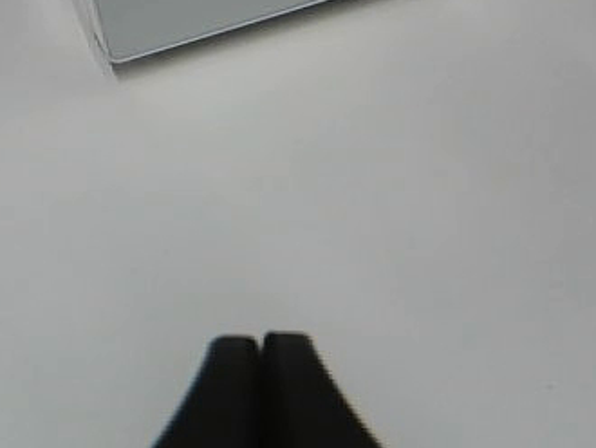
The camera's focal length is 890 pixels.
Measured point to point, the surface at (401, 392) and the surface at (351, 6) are 269 mm apart.
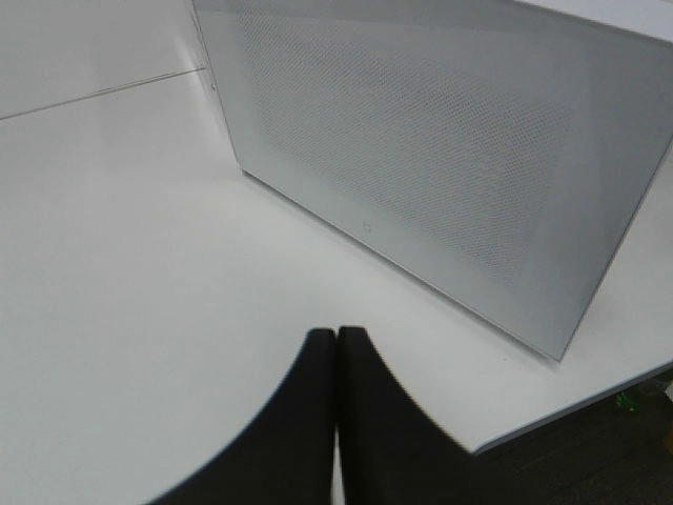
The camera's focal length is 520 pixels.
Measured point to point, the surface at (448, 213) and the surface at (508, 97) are 103 mm apart.
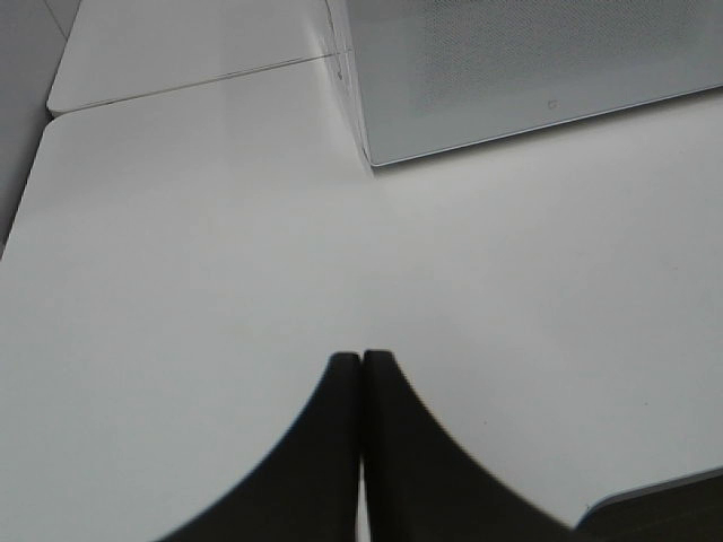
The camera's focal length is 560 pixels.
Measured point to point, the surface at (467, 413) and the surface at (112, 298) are 305 mm apart.
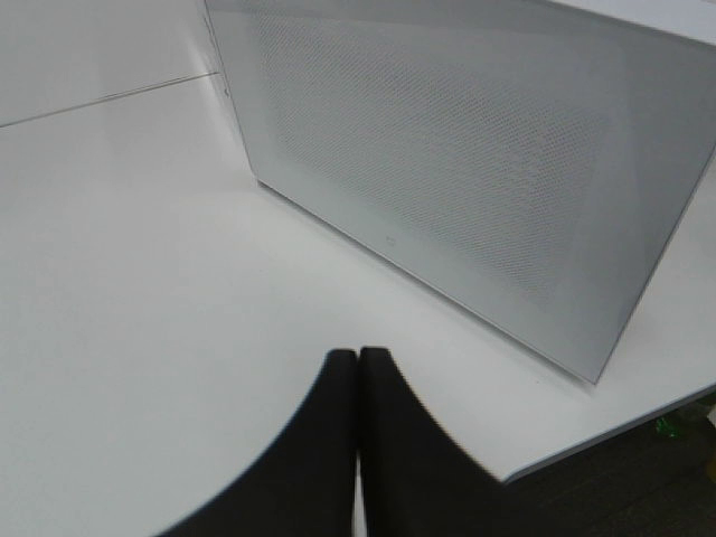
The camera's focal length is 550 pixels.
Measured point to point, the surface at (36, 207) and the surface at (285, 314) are 296 mm apart.
